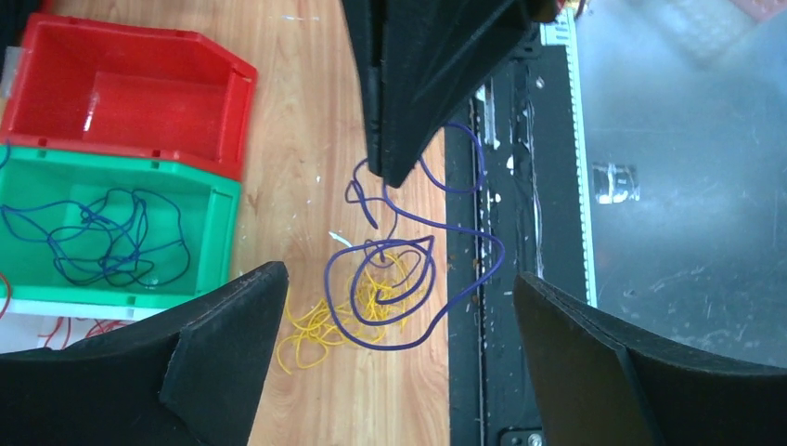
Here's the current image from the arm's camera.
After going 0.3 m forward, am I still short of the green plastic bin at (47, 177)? No.
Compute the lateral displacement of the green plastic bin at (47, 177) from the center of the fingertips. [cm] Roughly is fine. Something like 32 cm to the left.
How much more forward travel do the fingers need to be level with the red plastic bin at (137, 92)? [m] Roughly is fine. Approximately 0.29 m.
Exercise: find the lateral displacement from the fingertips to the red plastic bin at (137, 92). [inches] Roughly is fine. 11 in to the left.
